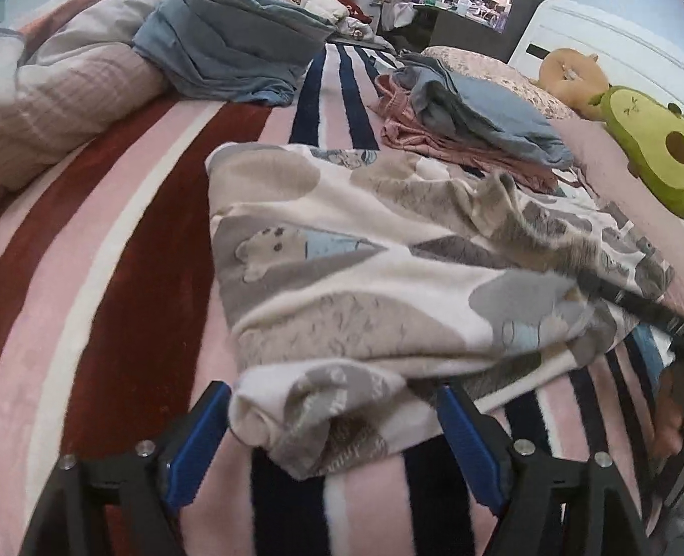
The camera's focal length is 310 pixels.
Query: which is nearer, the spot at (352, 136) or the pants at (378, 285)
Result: pants at (378, 285)
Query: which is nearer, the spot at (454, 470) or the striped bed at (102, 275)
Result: spot at (454, 470)
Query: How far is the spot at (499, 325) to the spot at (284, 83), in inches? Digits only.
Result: 16.5
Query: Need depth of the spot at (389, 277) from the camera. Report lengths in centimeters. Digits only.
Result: 14.5
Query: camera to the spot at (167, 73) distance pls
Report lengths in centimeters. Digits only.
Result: 31.6
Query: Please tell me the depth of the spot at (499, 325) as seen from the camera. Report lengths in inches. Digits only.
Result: 5.5
